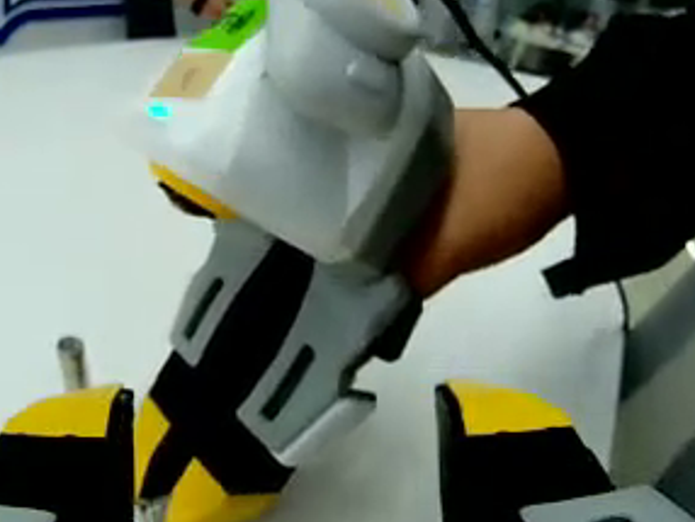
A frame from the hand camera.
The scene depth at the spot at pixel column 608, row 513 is 6.4 centimeters.
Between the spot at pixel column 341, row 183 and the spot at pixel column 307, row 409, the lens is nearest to the spot at pixel column 341, row 183.
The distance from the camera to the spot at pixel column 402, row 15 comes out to 10.3 centimeters.
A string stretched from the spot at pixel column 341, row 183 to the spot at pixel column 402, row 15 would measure 4.1 centimeters.
